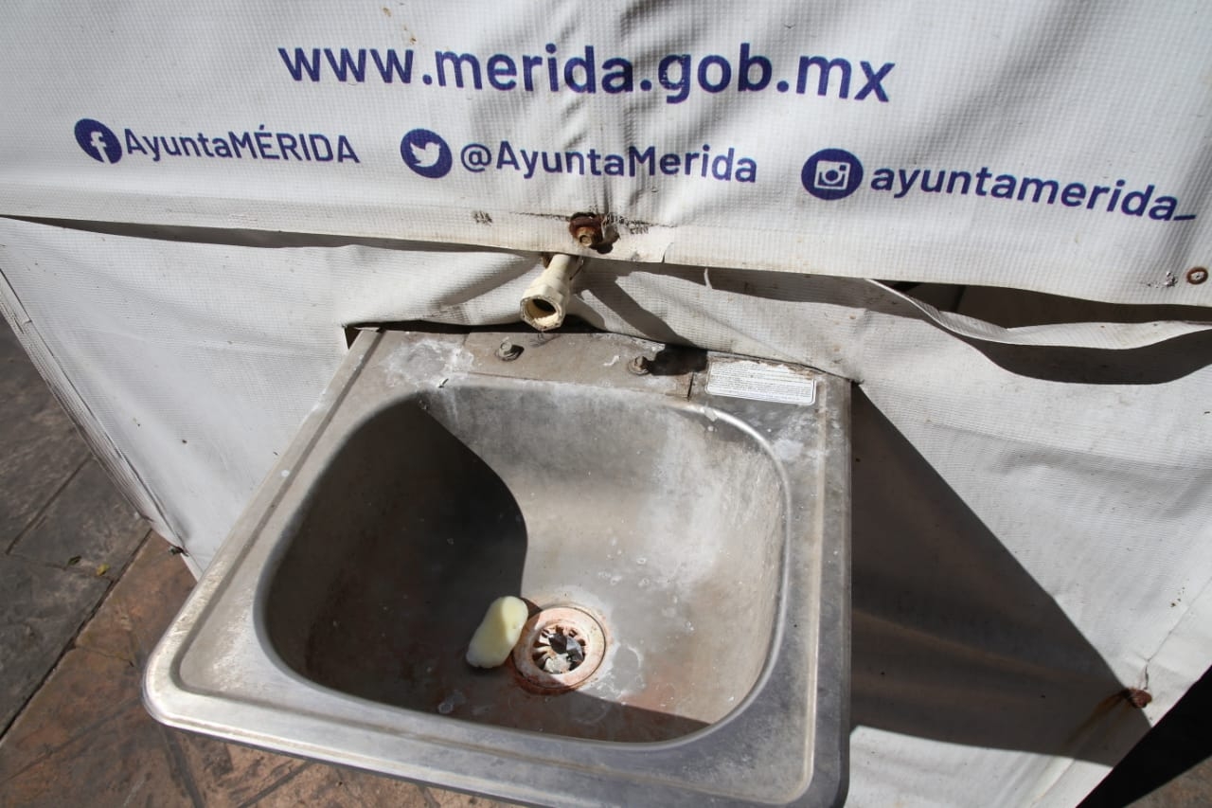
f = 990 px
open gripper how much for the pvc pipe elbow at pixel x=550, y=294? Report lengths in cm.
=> 2.4 cm
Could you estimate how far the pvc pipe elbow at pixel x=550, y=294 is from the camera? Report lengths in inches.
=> 22.8 in
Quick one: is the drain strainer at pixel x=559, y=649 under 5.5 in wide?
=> Yes
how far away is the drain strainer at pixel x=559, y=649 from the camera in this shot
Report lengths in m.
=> 0.660 m
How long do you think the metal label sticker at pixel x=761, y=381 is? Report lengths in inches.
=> 2.8 in
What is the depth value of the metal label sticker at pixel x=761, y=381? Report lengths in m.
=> 0.644 m
